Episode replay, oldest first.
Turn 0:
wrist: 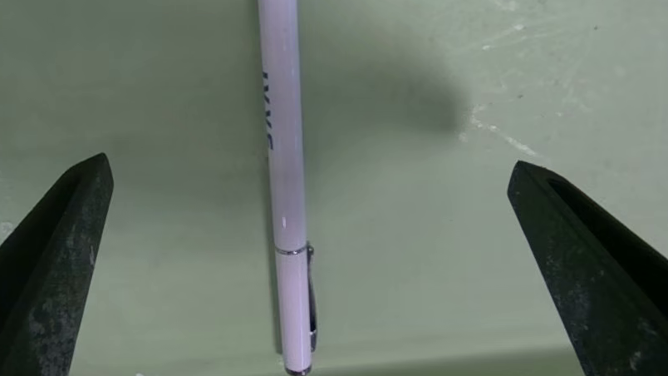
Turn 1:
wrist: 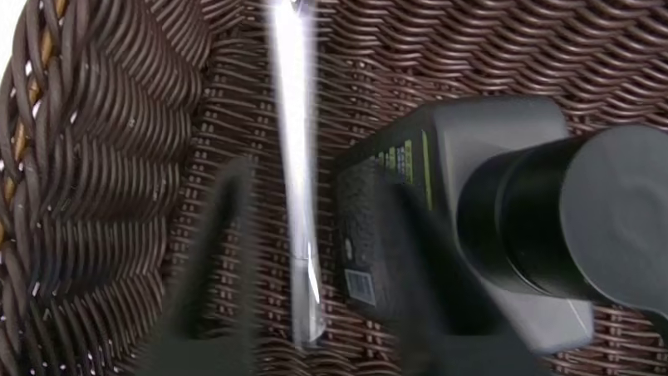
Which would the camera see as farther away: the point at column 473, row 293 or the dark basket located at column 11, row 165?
dark basket located at column 11, row 165
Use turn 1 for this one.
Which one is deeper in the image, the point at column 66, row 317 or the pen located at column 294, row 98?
pen located at column 294, row 98
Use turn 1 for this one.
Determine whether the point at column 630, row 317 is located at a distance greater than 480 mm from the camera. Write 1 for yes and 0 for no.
0
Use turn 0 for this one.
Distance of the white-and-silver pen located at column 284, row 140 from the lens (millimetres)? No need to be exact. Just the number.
141
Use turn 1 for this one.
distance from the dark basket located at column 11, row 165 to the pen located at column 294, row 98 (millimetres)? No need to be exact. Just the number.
130
